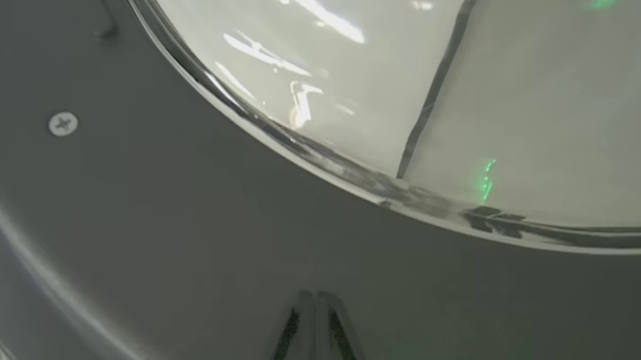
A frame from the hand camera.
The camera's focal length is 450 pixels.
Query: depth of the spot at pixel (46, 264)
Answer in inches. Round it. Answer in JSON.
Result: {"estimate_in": 4}
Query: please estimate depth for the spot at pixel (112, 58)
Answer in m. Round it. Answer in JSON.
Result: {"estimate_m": 0.13}
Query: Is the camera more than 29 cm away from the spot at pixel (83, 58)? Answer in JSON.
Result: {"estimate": false}
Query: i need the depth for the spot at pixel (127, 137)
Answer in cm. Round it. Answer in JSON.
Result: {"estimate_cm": 12}
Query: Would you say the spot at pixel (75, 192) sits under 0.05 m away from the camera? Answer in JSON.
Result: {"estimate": false}
